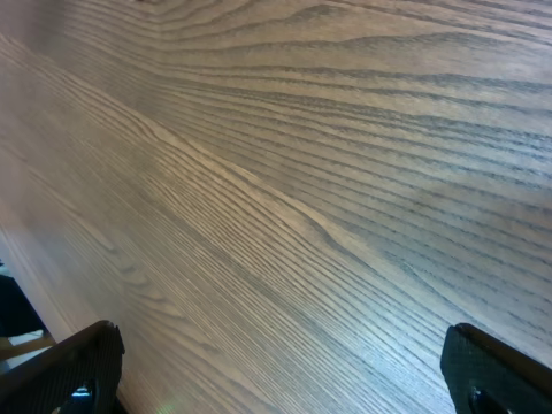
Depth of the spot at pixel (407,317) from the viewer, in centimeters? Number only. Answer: 21.3
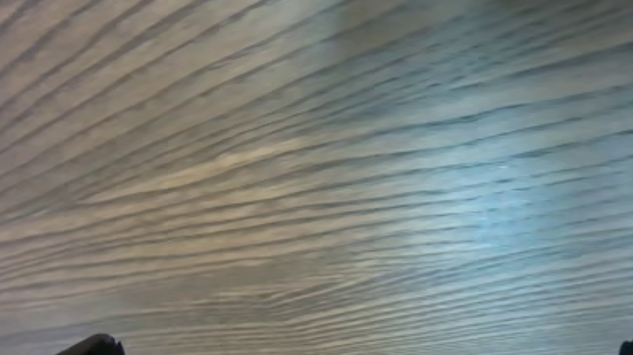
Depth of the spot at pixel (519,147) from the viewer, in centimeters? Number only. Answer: 16.4
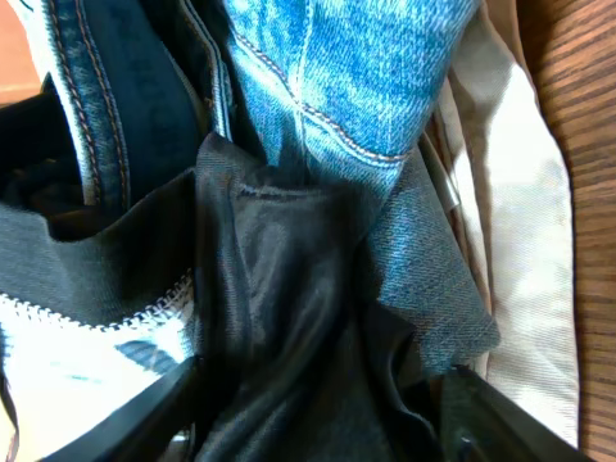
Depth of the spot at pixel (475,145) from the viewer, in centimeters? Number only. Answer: 10.6
